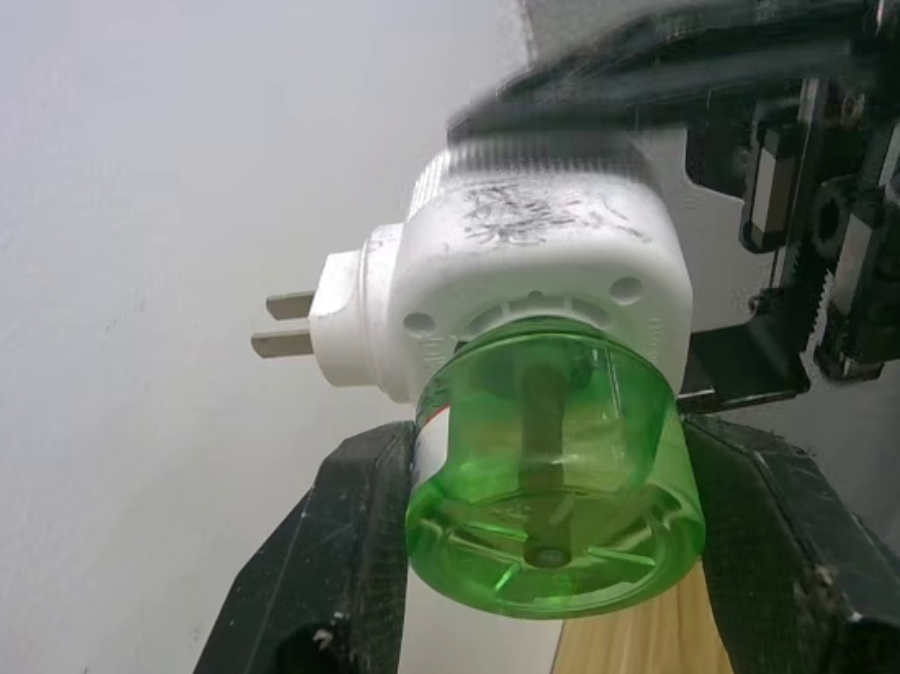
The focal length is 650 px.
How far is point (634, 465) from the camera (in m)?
0.077
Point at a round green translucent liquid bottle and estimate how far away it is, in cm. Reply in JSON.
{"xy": [555, 506], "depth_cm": 7.9}
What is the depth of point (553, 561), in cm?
8.6
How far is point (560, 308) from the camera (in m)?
0.094
